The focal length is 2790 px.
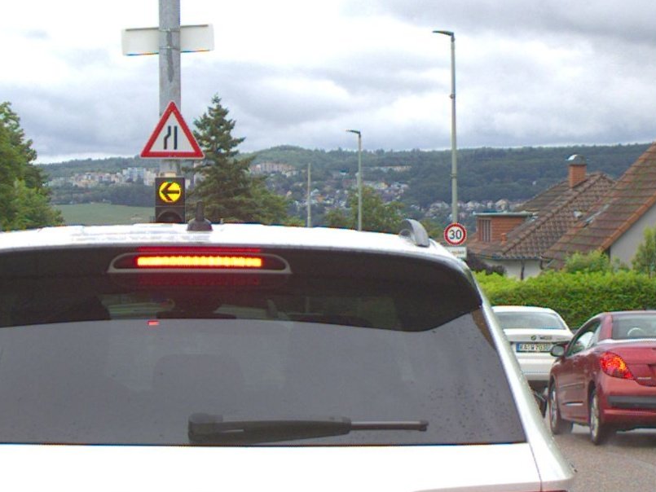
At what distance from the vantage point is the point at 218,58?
35473mm

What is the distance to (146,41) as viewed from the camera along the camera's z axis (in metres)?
35.6

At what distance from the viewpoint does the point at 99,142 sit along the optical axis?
116ft

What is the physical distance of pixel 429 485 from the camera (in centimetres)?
545

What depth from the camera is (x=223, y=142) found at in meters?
35.5

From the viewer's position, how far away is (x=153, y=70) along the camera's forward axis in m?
35.4

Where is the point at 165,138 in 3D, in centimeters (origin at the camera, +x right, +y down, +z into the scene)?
(-204, -135, 3511)

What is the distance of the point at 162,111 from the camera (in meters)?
35.3

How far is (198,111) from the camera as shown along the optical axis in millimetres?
35524

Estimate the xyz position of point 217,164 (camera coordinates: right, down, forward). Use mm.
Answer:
(-1396, -1024, 35496)

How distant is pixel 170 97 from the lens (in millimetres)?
35368
